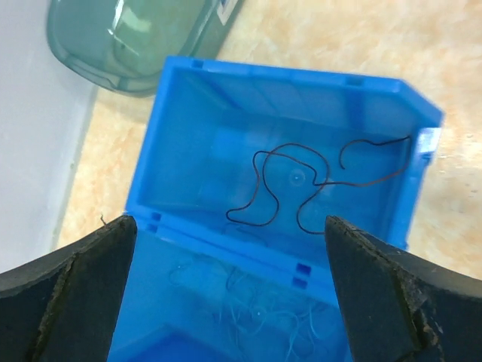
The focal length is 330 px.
What is the lateral distance, with direction, from the gripper tips to the blue bin at (x=231, y=299)? 0.3 centimeters right
What forward advance puts the fingertips level with the blue bin at (x=231, y=299)? 5.3 centimeters
